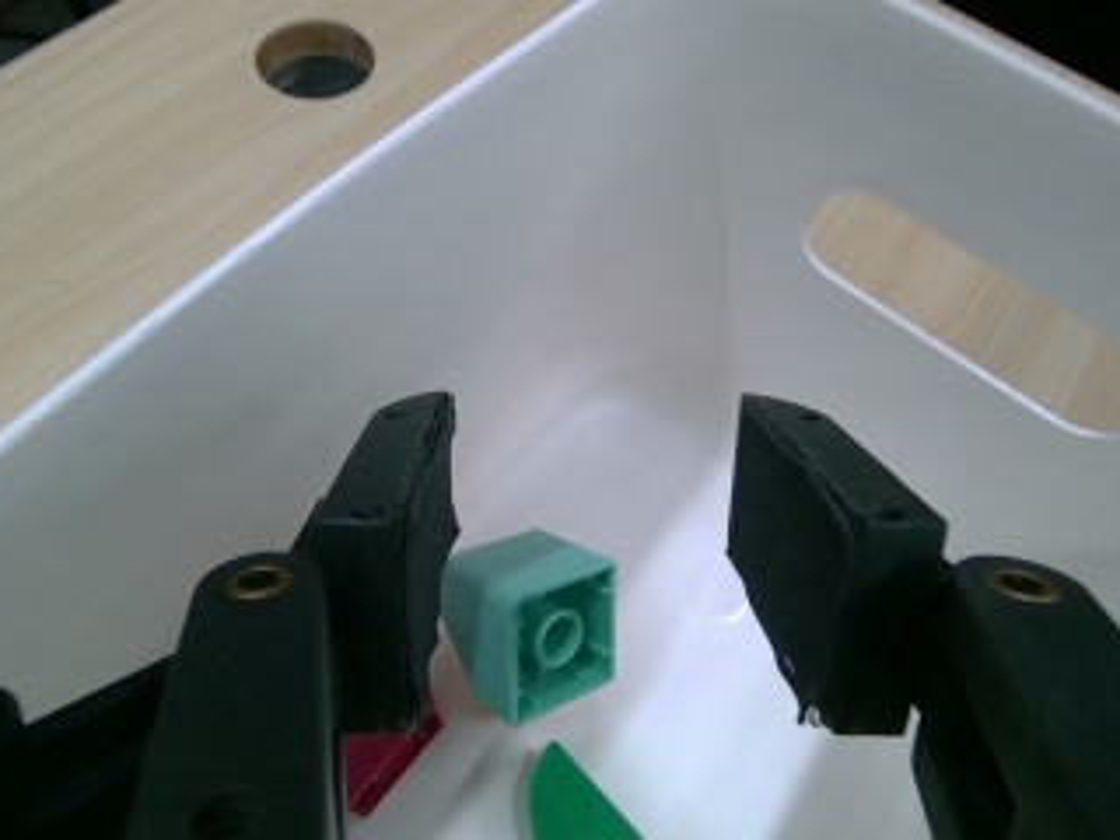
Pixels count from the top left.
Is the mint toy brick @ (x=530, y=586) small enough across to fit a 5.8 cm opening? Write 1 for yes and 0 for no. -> 1
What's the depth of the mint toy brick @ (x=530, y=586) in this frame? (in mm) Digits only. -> 168
